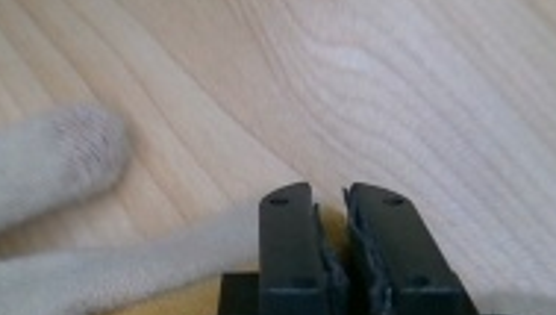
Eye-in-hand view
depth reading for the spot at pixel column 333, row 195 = 15.7 cm
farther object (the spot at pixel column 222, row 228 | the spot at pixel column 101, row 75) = the spot at pixel column 101, row 75
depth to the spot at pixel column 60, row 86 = 16.9 cm
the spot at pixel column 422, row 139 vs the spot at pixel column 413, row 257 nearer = the spot at pixel column 413, row 257
